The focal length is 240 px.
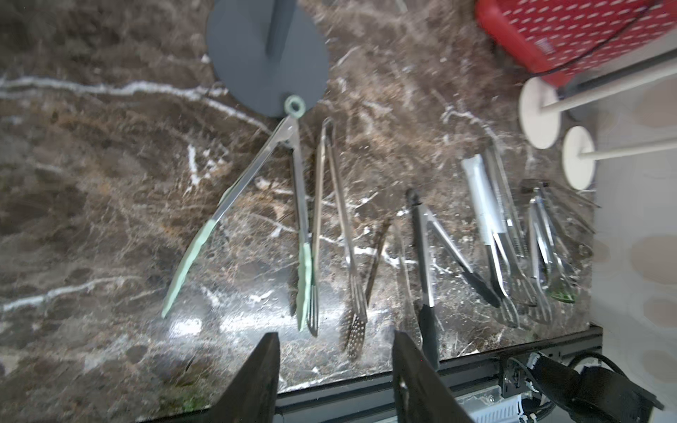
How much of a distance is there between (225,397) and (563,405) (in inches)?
23.53

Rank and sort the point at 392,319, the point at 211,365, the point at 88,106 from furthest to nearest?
the point at 392,319 > the point at 211,365 > the point at 88,106

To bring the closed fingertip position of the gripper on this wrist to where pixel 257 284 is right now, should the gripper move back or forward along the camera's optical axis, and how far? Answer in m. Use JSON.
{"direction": "forward", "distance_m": 0.177}

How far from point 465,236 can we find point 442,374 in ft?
0.713

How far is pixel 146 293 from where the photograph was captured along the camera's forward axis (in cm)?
23.1

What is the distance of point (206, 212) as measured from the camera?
252mm

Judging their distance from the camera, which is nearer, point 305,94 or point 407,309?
point 305,94

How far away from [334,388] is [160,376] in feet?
0.654

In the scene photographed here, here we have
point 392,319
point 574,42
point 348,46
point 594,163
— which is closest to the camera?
point 348,46

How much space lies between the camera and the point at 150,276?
0.764 ft

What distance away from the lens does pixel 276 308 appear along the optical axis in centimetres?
28.1

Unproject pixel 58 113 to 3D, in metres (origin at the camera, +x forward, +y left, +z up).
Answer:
(0.207, 0.244, 0.081)

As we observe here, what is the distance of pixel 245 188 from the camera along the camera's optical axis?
0.879ft

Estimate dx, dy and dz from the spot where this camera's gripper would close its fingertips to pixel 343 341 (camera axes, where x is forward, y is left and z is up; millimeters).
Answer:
(222, -11, -114)

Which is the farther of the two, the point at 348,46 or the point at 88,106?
the point at 348,46

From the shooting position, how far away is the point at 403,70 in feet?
1.171

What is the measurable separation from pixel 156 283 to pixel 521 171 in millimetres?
618

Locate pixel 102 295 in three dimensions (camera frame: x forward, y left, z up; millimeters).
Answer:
(218, 216, -74)

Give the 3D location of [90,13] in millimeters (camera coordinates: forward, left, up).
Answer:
(216, 224, 169)

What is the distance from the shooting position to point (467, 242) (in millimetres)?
412

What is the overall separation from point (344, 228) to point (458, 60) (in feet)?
1.122

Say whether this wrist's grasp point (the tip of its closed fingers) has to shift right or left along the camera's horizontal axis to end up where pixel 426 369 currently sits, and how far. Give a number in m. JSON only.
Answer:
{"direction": "right", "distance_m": 0.028}

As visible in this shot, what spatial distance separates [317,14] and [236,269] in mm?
311

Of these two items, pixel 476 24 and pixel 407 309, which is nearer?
pixel 407 309

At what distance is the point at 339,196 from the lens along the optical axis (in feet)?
1.019

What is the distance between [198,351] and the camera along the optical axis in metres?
0.249

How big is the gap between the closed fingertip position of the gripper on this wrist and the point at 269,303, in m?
0.205
